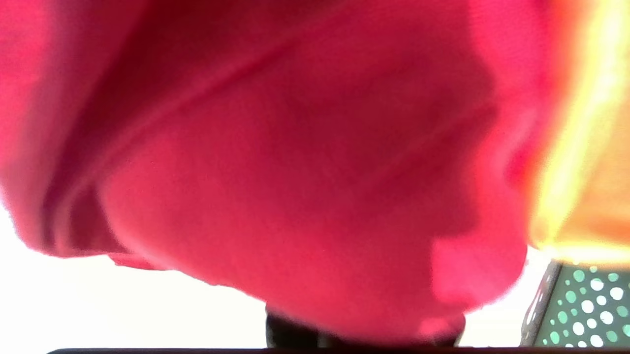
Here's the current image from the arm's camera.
Q: distance between the surface at column 523, row 334 and the surface at column 538, row 268?
Around 12.0 cm.
How far into the scene is the surface at column 538, row 268, counting from the camera?
Around 52.4 cm.
i need the depth for the surface at column 561, row 310
Around 50.7 cm.
Give me the depth of the surface at column 523, row 334.
Around 53.7 cm.
How distant is the surface at column 561, row 310 from the surface at column 558, row 289?
Around 3.3 cm.
